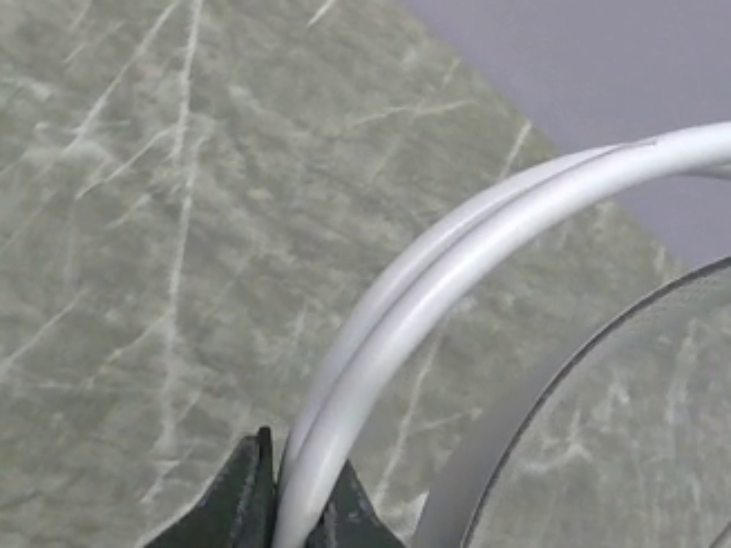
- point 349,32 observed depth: 47.5 cm.
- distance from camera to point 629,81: 54.3 cm.
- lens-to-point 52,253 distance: 31.8 cm.
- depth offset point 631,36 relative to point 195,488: 18.6 cm.
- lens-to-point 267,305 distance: 38.1 cm.
